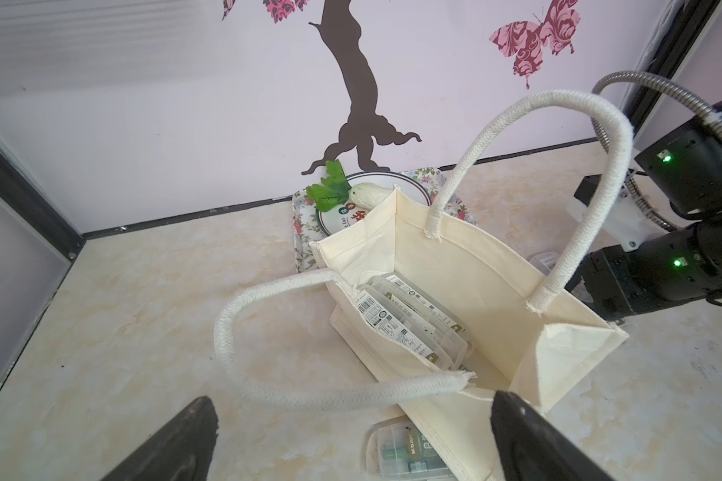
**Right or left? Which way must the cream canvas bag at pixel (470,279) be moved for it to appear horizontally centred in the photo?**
left

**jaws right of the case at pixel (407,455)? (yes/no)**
no

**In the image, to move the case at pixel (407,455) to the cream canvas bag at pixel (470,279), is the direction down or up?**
up

